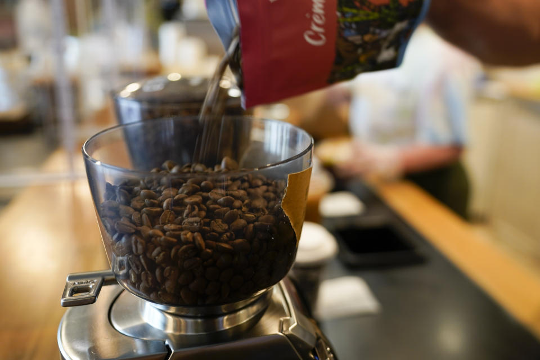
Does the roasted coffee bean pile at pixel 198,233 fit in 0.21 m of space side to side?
yep
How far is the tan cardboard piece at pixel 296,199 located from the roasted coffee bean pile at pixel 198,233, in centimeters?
8.1 cm
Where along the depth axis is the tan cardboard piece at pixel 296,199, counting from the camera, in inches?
20.2 in
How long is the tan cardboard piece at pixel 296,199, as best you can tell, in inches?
2.2 in
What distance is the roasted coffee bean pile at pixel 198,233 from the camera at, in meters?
0.493 m
